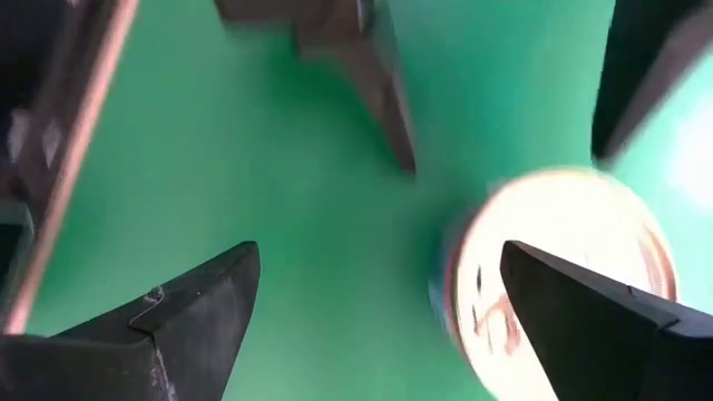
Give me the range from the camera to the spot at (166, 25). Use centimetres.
16.2
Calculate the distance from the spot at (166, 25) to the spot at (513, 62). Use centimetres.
16.7
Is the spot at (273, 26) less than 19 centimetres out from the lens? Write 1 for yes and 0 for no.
1
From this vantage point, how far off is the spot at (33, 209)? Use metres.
0.144
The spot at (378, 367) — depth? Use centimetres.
15.8
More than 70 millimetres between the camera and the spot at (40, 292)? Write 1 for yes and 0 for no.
1
